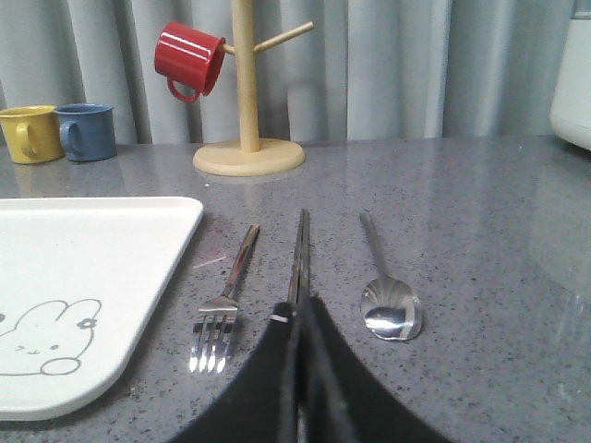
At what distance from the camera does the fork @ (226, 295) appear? 28.6 cm, roughly.
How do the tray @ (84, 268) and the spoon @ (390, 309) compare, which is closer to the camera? Should be the spoon.
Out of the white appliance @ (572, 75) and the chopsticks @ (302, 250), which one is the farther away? The white appliance is the more distant one.
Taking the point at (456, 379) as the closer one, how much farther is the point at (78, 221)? 19.8 cm more distance.
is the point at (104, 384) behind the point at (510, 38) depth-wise No.
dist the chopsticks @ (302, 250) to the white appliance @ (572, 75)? Looks like 42.9 cm.
